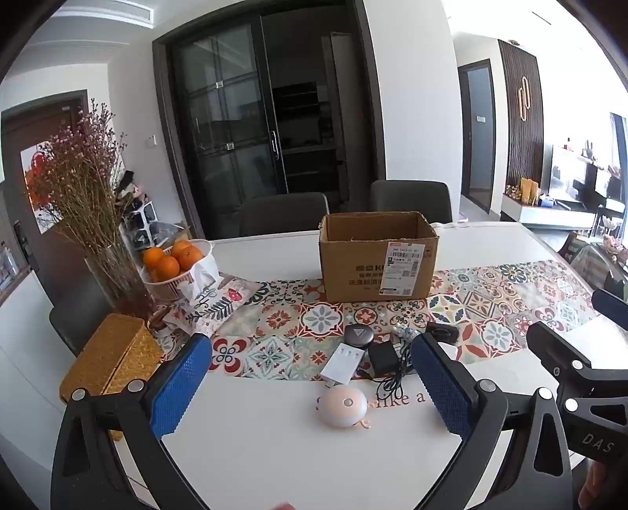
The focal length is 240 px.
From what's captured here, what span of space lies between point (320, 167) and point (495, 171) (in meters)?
2.290

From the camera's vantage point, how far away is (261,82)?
50.77 inches

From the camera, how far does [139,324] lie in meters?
0.402

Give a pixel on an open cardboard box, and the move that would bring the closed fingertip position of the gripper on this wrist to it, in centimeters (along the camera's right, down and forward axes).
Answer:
(378, 259), offset (13.0, -4.9, 32.7)

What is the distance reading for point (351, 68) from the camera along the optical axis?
1.286 meters

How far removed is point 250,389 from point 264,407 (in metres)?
0.046

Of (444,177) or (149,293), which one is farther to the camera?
(444,177)

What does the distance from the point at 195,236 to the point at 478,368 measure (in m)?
2.076

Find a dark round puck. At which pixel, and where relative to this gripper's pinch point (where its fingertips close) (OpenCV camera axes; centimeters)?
(359, 334), offset (8.8, 8.8, 28.9)

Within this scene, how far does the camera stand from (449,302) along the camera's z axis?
0.481m

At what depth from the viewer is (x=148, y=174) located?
158.1 centimetres

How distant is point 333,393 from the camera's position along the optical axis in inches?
12.69

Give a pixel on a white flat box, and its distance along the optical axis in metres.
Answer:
(342, 363), 0.384 metres

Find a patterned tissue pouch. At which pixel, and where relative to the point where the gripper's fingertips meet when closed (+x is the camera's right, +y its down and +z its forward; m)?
(214, 300), offset (-0.215, 0.041, 0.373)

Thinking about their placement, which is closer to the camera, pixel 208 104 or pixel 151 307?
pixel 151 307

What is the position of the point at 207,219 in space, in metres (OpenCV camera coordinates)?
(-0.892, -0.412, 1.920)

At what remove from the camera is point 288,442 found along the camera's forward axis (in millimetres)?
289

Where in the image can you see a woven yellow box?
(108, 359)

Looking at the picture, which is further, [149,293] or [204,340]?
[149,293]

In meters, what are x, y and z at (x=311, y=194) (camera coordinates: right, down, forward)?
(0.000, -0.280, 0.903)

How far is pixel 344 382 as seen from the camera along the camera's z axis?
0.354 m

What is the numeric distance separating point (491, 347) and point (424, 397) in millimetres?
182
